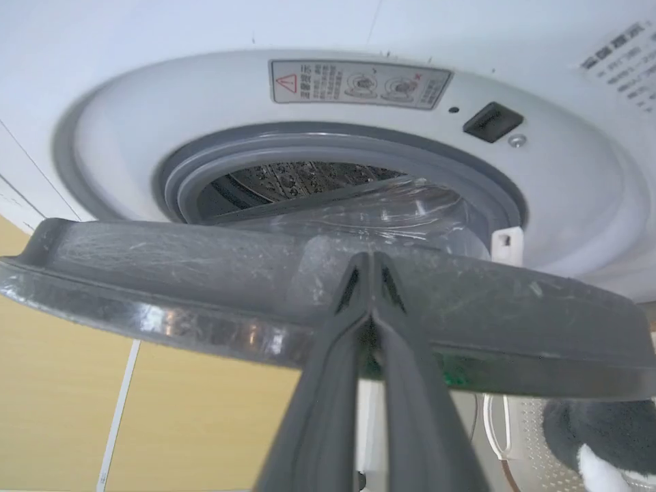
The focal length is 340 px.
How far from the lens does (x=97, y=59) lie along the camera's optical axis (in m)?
0.132

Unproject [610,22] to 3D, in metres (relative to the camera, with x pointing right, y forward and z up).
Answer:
(0.087, 0.091, 0.070)

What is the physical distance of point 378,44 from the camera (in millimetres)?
111

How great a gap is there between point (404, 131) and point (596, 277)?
28.6cm

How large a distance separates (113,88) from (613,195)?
0.961 feet

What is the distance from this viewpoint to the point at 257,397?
3.443 feet

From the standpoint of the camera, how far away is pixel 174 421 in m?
0.981

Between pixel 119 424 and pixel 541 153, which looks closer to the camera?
pixel 541 153

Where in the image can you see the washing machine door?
(201, 273)

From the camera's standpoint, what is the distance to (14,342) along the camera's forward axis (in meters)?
0.924

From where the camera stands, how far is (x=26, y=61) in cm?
13.9

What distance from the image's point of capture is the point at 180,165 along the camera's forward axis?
22.7 cm

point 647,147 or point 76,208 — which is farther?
point 76,208

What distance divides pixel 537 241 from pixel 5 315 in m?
1.224

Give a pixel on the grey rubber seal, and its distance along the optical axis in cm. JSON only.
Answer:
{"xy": [338, 146], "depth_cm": 19.6}

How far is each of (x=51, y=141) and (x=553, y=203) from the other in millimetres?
331

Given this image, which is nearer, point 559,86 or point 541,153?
point 559,86

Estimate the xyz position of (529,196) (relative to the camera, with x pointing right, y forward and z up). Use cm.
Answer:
(14.4, 22.4, 3.6)

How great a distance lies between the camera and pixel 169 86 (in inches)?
6.36
